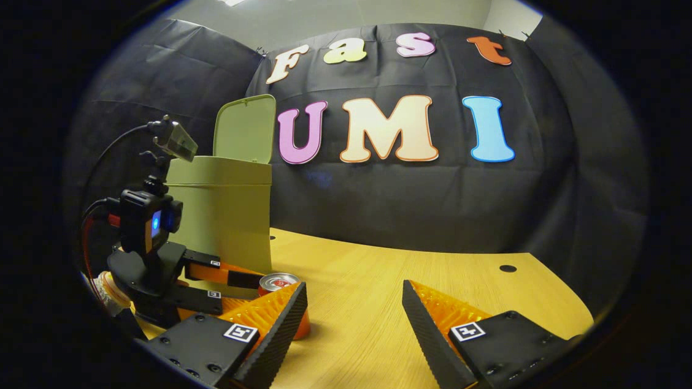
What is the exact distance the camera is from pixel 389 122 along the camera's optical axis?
69.3cm

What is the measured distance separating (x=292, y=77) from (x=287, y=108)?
0.856 ft

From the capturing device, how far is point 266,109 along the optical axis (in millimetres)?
393

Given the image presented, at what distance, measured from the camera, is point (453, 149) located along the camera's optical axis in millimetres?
596

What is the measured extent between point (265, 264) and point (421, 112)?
0.747m

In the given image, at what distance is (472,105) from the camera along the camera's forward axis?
0.549m

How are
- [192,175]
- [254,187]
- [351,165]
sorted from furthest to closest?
[351,165] → [254,187] → [192,175]

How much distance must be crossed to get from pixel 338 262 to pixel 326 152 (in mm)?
509

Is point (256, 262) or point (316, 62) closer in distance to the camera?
point (256, 262)

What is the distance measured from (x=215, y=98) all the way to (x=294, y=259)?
1057 millimetres

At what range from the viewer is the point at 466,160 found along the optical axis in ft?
1.887

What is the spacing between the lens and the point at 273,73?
97.9 cm

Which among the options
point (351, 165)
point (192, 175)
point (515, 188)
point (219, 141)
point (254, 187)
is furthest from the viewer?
point (351, 165)

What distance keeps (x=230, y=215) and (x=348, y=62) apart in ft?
3.157

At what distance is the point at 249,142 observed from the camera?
0.412m

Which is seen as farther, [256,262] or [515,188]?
[515,188]

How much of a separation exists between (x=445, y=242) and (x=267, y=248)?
1.887 feet

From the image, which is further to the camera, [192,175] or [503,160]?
[503,160]

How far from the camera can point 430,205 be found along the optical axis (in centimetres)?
63.6

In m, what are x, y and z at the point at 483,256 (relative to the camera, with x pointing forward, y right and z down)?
(0.513, 0.469, 0.244)

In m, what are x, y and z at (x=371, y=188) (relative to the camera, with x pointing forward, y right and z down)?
(0.731, 0.096, -0.026)

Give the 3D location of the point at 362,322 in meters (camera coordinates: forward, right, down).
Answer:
(0.269, 0.026, 0.253)

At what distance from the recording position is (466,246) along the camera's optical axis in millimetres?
577
